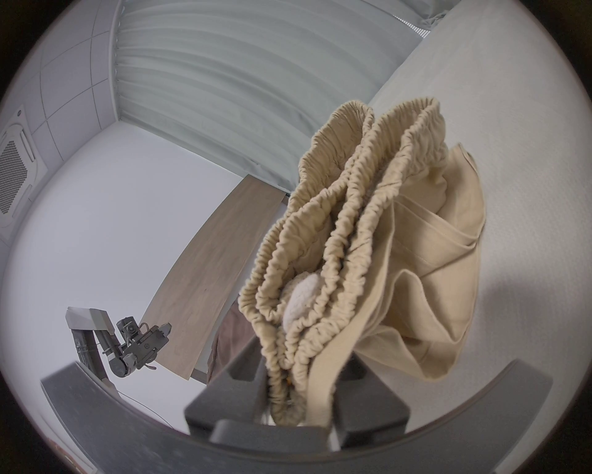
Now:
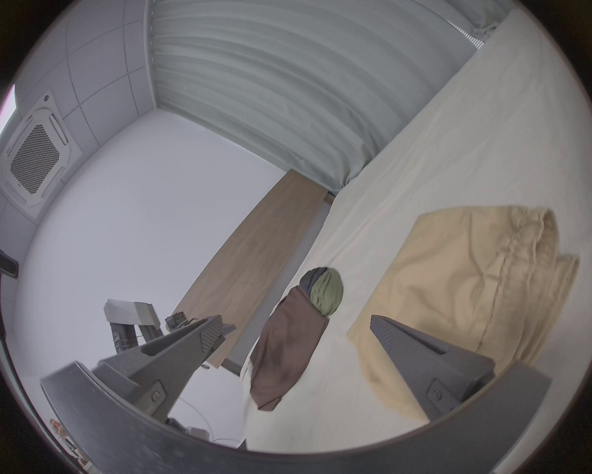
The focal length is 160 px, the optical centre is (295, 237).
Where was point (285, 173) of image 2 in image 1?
[242, 179]
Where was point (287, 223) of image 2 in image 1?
[245, 227]
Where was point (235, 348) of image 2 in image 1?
[201, 357]
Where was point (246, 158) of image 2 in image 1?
[203, 167]
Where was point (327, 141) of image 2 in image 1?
[279, 144]
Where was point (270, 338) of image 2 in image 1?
[219, 339]
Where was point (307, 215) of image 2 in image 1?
[265, 219]
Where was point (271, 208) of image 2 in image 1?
[228, 214]
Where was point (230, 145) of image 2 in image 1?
[188, 155]
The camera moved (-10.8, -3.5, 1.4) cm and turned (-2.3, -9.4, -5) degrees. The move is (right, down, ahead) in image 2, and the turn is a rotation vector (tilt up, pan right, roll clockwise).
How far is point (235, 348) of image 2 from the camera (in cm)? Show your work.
Match in image 1: (201, 357)
Lens distortion: too large to triangulate
Depth: about 77.0 cm
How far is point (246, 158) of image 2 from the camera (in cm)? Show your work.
Match in image 1: (203, 167)
Lens distortion: too large to triangulate
Depth: about 132.0 cm
